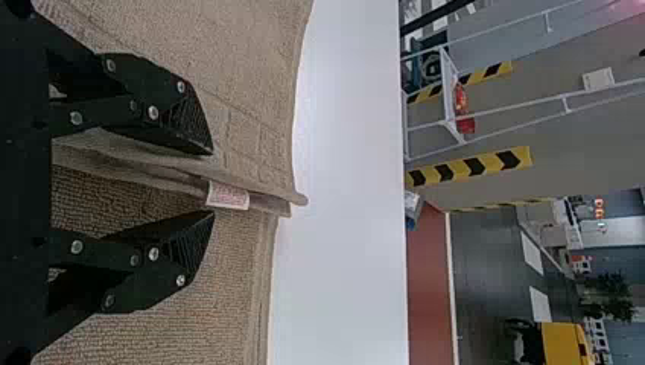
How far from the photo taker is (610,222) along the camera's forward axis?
10868 millimetres

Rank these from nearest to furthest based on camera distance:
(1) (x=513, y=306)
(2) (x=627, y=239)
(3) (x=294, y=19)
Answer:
(3) (x=294, y=19)
(1) (x=513, y=306)
(2) (x=627, y=239)

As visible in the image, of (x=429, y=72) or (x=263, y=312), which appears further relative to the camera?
(x=429, y=72)

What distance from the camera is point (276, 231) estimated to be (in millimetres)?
269

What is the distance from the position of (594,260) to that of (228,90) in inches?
595.57

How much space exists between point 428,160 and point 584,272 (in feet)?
43.397

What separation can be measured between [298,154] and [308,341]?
162 mm

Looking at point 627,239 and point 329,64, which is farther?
point 627,239

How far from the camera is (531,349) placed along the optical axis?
3823 mm

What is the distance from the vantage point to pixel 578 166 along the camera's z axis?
1.894m

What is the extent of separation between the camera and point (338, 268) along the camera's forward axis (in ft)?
1.048

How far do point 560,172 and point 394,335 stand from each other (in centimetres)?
210.2

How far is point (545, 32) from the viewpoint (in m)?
1.983

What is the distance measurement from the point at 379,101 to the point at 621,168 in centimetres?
214.3

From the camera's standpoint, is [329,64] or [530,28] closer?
[329,64]

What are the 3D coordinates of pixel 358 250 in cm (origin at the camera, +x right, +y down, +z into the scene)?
(3.2, 7.3, 35.0)

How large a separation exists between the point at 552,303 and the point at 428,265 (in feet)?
22.361

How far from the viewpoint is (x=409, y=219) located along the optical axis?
2109 mm

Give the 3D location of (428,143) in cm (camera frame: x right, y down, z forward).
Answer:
(69.1, -25.7, 226.5)

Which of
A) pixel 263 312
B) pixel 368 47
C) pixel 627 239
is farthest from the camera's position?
pixel 627 239

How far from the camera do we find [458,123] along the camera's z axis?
6.402ft

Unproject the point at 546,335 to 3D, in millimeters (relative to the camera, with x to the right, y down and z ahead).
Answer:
(2487, 1751, 3709)

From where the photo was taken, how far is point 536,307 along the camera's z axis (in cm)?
571.1
